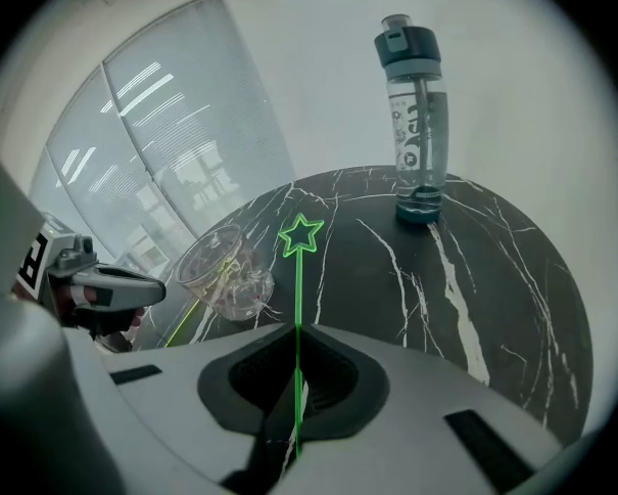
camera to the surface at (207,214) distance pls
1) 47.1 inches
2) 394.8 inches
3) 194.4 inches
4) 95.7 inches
1
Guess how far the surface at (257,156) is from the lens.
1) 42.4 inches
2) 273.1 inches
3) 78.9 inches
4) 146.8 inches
1
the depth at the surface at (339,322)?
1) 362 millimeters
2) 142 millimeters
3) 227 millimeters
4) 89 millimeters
2
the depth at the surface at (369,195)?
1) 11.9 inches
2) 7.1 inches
1
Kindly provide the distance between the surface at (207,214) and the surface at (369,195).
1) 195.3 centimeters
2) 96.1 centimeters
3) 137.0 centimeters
3
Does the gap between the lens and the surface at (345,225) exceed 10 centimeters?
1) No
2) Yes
2
